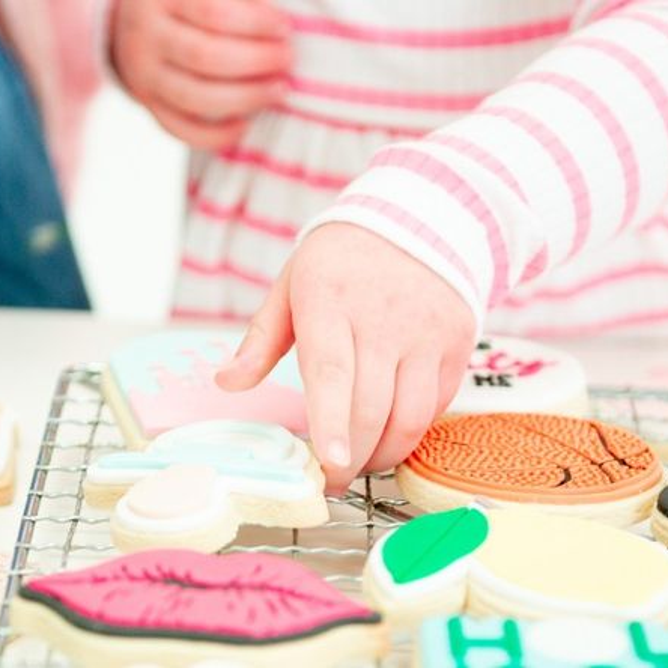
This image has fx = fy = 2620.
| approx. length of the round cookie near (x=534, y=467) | 69 millimeters |
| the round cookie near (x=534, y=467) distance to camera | 706 millimeters |
